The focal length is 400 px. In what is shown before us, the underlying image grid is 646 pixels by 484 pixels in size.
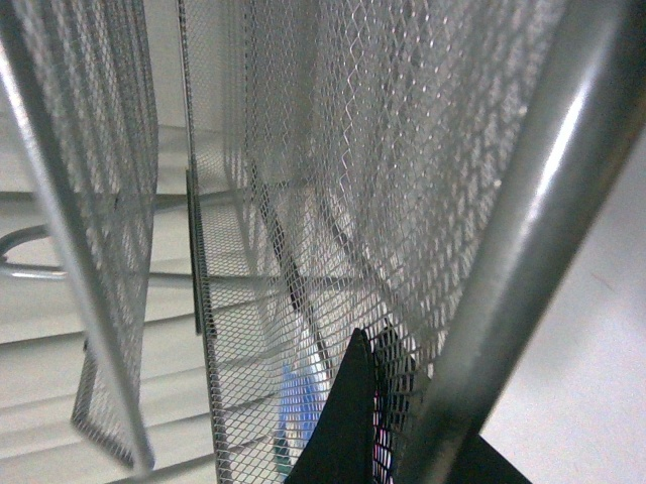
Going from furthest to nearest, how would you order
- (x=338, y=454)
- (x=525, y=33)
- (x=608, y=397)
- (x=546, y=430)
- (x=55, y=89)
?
(x=546, y=430)
(x=608, y=397)
(x=525, y=33)
(x=55, y=89)
(x=338, y=454)

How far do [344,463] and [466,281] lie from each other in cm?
5.8

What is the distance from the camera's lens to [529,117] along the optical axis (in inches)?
3.53

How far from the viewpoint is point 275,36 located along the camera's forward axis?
0.779ft

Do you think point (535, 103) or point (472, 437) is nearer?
point (472, 437)

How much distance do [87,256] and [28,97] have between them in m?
0.035

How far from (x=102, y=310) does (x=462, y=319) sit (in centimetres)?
8.8

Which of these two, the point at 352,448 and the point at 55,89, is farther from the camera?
the point at 55,89

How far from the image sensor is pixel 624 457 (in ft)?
0.443

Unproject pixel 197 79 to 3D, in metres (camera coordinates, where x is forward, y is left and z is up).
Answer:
(0.333, 0.105, 0.140)

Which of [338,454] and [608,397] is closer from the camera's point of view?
[338,454]

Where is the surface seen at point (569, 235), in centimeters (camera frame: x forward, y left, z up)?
(10.0, -6.2, 0.3)

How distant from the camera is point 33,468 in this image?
55.2 cm

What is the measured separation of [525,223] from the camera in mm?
93

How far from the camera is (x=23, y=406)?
1.603 ft

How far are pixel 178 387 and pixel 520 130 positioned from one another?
23.04 inches

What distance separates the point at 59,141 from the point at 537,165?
0.102 metres

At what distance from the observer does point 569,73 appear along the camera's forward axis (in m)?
0.082

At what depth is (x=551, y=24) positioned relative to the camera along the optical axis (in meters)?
0.109

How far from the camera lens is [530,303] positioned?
103 millimetres

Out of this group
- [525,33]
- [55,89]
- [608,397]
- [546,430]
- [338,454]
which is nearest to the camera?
[338,454]

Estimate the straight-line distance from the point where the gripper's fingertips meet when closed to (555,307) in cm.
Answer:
9.9

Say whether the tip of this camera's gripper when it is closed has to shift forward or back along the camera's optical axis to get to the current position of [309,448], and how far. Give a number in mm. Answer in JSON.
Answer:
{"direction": "back", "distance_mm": 37}

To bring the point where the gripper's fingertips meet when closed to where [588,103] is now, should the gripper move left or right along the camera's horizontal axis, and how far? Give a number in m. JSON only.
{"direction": "right", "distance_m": 0.046}

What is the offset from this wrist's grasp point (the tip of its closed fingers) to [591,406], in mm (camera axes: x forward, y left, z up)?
(44, -90, -36)

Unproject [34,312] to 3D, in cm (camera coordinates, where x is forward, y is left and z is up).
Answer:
(42.7, 31.0, -7.0)
